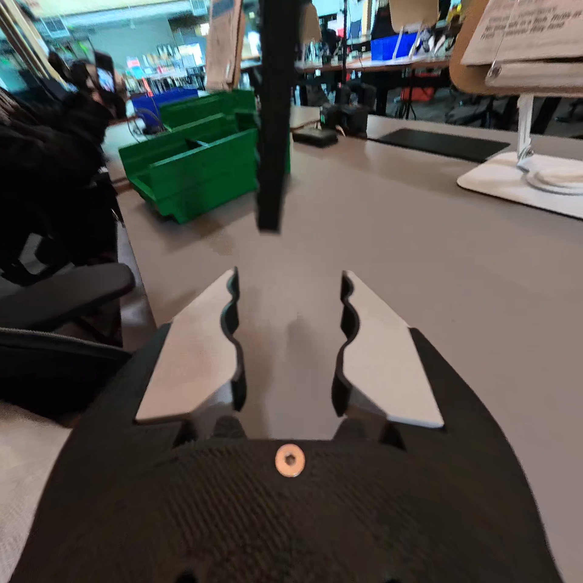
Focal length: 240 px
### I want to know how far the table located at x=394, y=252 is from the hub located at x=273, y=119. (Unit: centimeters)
25.2 centimeters.

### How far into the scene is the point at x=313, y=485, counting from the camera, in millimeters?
46 millimeters.

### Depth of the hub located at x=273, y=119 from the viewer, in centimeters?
9.3 centimeters.

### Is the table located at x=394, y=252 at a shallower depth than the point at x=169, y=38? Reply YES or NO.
YES.

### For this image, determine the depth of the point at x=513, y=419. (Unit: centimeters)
16.8 centimeters.

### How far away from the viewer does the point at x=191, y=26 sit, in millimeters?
4723 millimeters.

